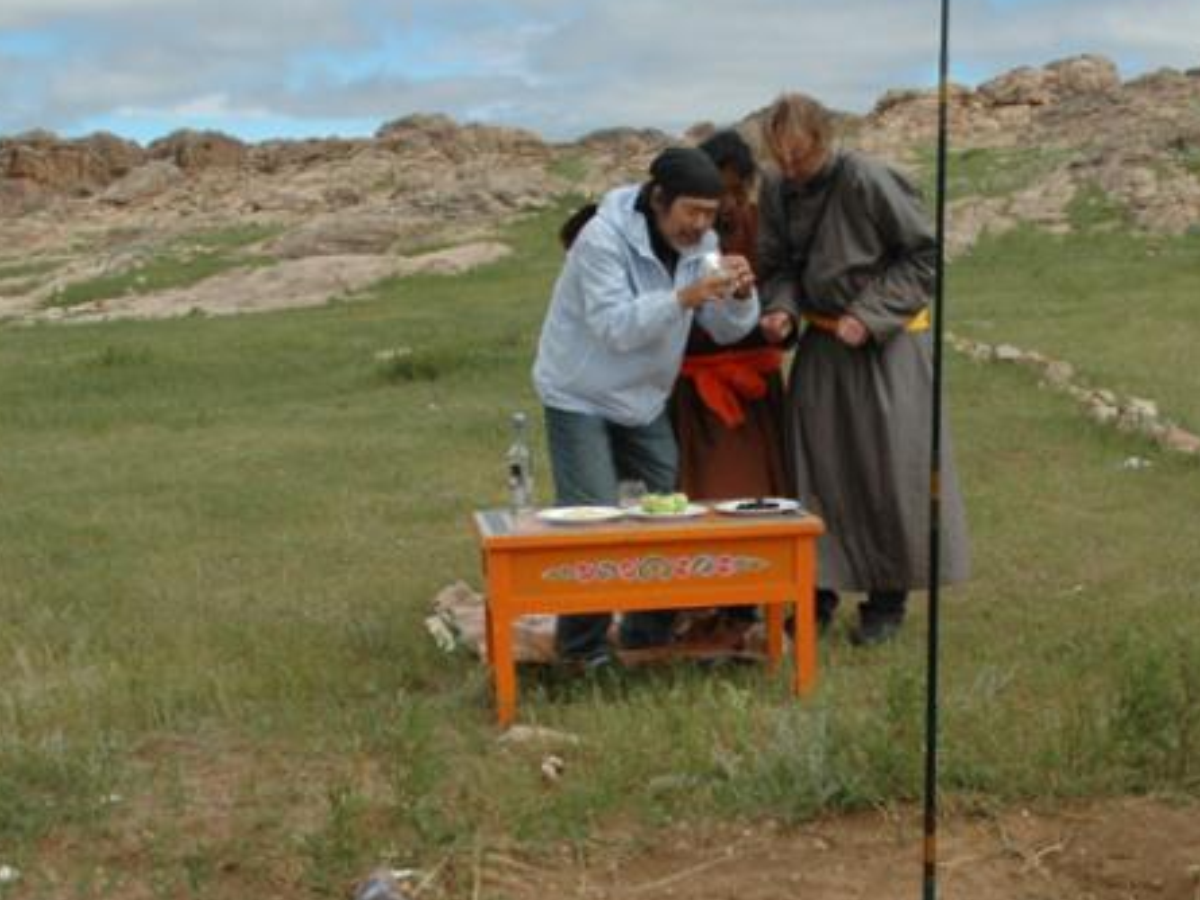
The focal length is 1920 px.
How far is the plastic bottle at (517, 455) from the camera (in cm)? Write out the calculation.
Edges: (515, 412), (520, 510)
Actual span ≈ 31.8 cm
Apparent span = sqrt((520 - 515)^2 + (510 - 412)^2) = 98 px
Depth = focal length * actual span / apparent span = 1920 * 31.8 / 98 = 623.0 cm
